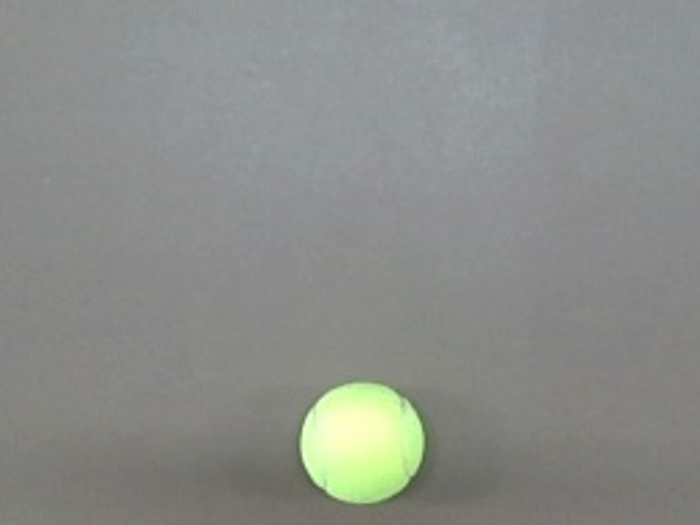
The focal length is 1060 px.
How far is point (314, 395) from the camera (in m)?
0.590
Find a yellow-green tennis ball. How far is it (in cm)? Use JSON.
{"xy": [366, 428], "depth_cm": 54.4}
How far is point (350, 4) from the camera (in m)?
0.550
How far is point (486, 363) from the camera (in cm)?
58.3
